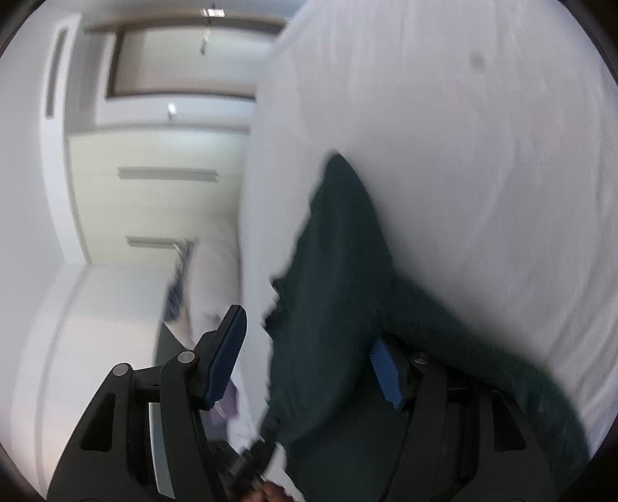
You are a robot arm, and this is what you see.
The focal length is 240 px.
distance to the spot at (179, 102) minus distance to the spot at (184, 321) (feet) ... 2.4
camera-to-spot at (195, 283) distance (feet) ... 4.4
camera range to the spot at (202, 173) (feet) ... 8.1
